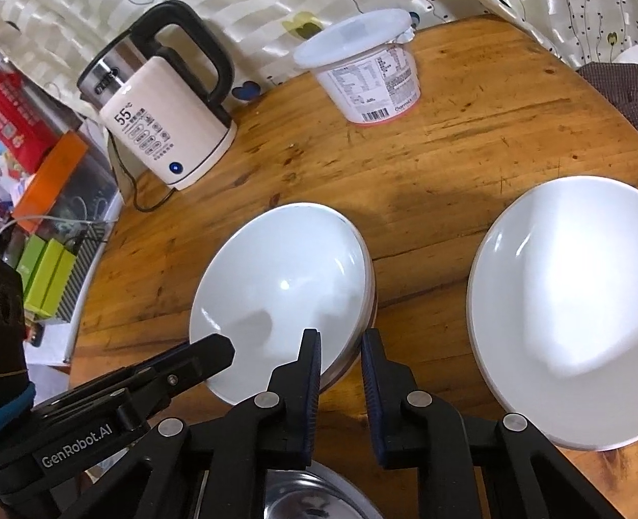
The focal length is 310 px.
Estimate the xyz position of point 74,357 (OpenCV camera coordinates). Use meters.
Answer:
(-0.410, 0.162, 0.387)

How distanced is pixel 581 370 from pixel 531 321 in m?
0.038

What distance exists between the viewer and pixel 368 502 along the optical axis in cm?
10.1

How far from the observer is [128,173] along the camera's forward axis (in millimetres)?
505

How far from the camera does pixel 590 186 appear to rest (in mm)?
95

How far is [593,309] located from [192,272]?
329 millimetres

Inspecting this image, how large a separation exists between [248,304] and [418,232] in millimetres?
119

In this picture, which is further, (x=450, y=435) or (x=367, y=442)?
(x=367, y=442)

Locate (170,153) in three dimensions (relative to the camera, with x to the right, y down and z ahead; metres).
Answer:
(-0.203, -0.142, 0.375)

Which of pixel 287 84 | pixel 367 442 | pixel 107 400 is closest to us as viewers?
pixel 107 400

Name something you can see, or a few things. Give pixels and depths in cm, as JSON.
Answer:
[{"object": "white electric kettle", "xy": [169, 115], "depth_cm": 34.2}, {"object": "white lidded tub", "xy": [368, 69], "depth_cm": 22.5}, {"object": "larger white plate", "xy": [592, 309], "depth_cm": 10.5}]

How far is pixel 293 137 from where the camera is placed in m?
0.343

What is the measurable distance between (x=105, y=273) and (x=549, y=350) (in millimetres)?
576

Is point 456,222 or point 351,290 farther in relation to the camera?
point 456,222

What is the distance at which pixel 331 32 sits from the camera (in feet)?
0.835

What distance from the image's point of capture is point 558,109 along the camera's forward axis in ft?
0.613

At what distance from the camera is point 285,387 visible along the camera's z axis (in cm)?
8.6

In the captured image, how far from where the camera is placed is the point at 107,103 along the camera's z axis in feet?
0.999
